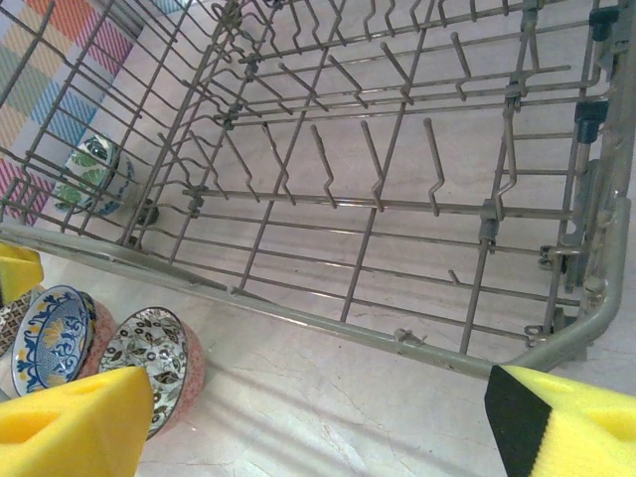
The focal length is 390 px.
Input: Test item: indicate whether the grey leaf bowl at (150,358) is located left or right of the gripper.
[A] left
[B] right
Output: [A] left
Input: The grey leaf bowl at (150,358): still ahead of the fingertips after they advance 15 cm in the direction they face?
[A] Yes
[B] No
Output: [A] Yes
